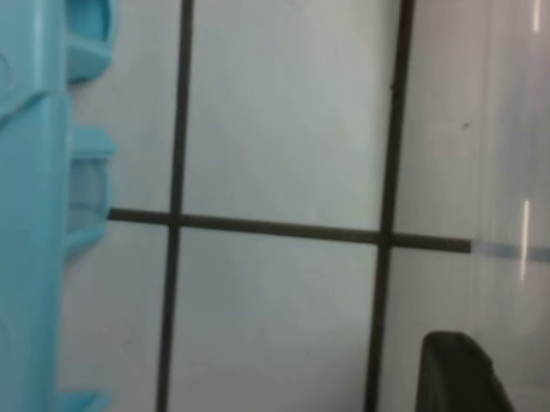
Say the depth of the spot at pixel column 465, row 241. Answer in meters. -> roughly 0.137 m
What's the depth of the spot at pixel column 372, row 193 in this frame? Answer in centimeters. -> roughly 14.1 cm
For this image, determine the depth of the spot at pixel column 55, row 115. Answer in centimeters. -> roughly 8.3 cm
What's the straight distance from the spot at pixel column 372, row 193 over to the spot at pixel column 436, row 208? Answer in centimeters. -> roughly 1.3 cm
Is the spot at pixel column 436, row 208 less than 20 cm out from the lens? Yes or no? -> yes
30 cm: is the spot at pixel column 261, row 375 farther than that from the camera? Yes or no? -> no
